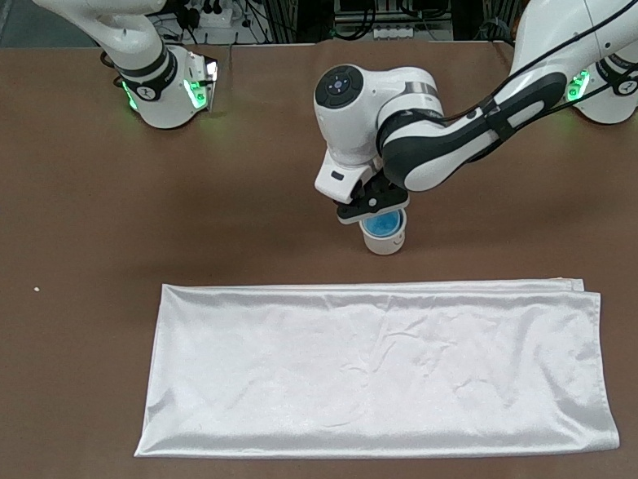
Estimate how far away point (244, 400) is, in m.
1.048
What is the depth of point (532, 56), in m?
0.645
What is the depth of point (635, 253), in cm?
114.1
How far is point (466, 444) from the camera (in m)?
0.997
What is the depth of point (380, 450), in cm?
99.9
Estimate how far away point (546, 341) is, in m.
1.072
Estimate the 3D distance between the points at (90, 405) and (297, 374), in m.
0.412
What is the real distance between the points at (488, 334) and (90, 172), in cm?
97.0
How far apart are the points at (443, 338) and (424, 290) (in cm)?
10.3
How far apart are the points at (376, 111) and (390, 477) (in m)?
0.645
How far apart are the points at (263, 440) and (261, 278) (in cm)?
33.3
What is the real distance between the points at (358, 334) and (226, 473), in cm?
36.1
